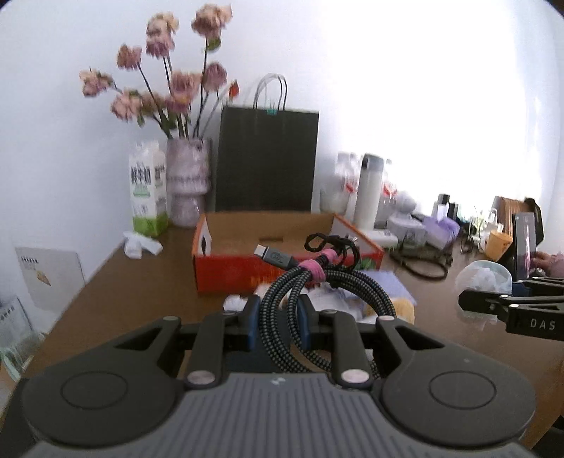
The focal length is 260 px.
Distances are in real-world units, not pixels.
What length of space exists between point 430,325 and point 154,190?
0.64m

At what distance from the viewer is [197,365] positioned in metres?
0.06

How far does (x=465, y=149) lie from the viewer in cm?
80.0

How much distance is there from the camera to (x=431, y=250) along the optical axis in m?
0.65

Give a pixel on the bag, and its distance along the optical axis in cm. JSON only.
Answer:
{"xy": [483, 278], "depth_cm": 17.8}

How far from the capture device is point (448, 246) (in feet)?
2.27

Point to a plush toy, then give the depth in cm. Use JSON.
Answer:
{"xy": [404, 310], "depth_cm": 30.9}

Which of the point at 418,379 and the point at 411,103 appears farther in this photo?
the point at 411,103

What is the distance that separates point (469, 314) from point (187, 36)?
87.7 cm

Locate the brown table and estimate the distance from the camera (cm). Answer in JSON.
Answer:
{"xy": [134, 299], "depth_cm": 37.1}

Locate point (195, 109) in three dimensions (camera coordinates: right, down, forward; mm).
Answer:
(-216, -328, 602)

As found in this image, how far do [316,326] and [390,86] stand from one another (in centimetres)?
86.1

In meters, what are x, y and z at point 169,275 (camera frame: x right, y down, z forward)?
(-0.204, 0.073, 0.454)

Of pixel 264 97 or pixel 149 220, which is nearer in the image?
pixel 149 220

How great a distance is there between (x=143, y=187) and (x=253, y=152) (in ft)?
0.94

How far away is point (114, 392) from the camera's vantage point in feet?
0.15

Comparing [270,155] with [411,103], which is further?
[411,103]

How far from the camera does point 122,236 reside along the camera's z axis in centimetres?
78.6

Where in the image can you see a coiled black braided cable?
[328,285]

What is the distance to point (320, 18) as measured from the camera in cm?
59.1

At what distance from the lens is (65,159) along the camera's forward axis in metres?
0.66
